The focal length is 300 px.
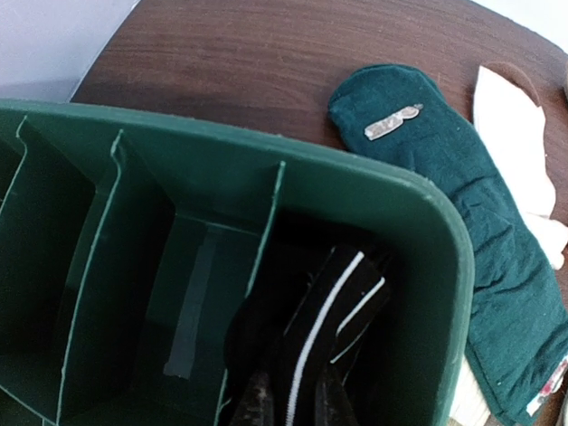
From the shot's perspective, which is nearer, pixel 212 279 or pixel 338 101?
pixel 212 279

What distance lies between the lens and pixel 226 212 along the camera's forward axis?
15.2 cm

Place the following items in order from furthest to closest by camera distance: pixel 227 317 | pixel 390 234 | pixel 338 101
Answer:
pixel 338 101
pixel 227 317
pixel 390 234

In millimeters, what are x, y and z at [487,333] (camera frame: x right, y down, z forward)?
(115, 67, 136)

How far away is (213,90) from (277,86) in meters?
0.044

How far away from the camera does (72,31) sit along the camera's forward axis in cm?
20.1

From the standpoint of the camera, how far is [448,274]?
0.259ft

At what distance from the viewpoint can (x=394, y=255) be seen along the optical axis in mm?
116

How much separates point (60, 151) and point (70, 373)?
10.9 cm

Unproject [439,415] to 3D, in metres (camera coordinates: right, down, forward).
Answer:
(0.043, 0.057, 0.064)

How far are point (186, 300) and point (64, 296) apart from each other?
83 millimetres

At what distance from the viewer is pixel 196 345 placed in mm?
144

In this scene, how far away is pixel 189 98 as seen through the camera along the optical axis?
19.3 cm

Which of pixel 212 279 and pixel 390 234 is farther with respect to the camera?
pixel 212 279

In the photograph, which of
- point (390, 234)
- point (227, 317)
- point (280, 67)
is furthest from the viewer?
point (280, 67)

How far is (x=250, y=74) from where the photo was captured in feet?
0.656

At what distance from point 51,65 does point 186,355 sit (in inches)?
10.21

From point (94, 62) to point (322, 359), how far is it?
27.6cm

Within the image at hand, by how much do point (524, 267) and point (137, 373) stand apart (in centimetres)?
23.8

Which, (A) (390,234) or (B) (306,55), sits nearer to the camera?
(A) (390,234)

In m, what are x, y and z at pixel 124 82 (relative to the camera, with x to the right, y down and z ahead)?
(-0.123, -0.100, 0.198)

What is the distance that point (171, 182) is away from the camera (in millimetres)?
132

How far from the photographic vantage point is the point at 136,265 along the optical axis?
0.424ft
